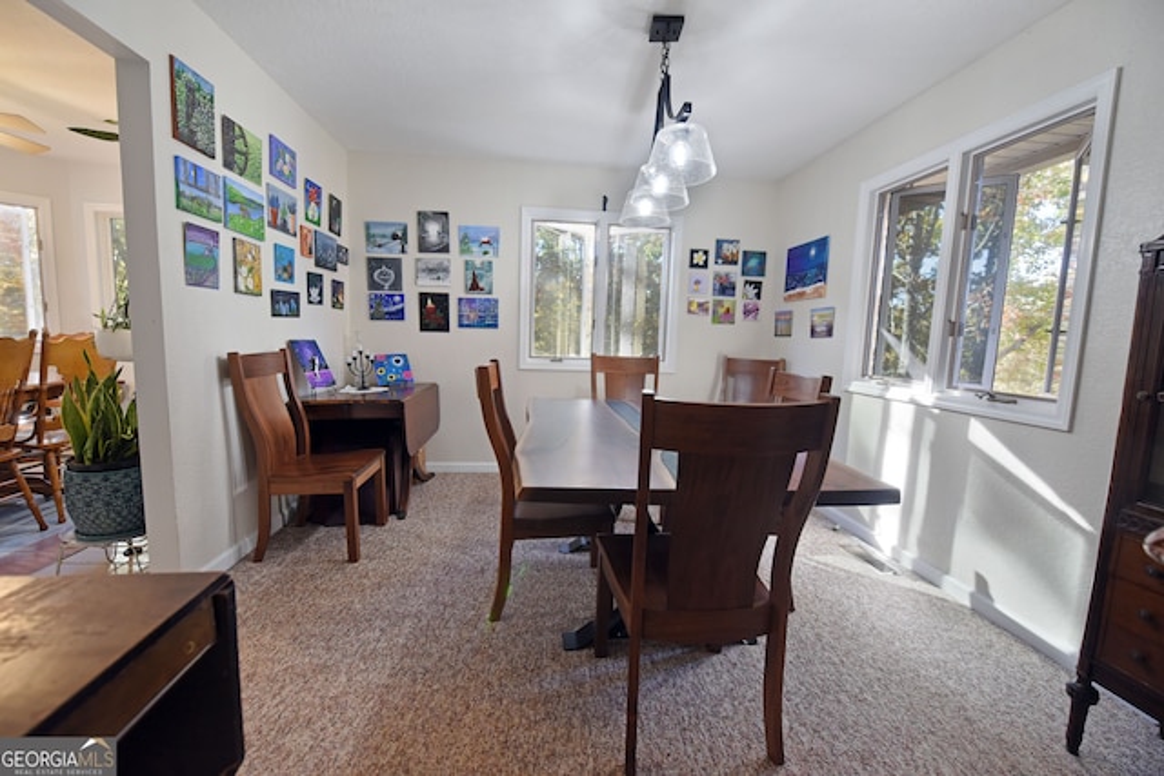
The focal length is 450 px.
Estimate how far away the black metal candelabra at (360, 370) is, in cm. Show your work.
Opposite edges: (357, 345), (363, 390)
True size ≈ 28.3 cm
Size in pixels = √((363 - 357)² + (390 - 345)²) = 45 px
Depth = focal length · true size / size in pixels = 450 · 28.3 / 45 = 283.0 cm
